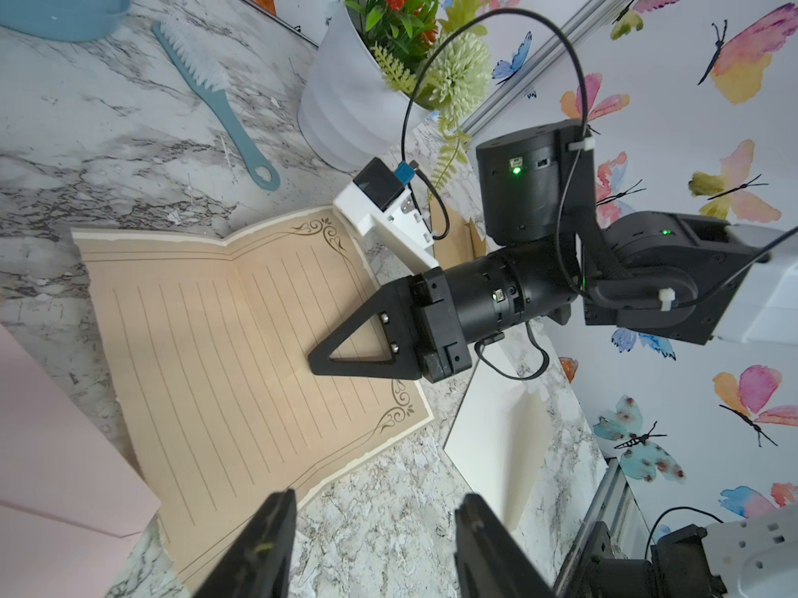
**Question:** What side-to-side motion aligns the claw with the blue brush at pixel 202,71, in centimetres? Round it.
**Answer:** Left: 15 cm

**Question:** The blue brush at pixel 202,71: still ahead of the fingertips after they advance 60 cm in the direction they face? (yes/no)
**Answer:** No

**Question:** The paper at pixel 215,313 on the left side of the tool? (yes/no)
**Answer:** Yes

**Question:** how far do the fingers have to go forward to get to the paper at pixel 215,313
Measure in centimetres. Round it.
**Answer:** 15 cm

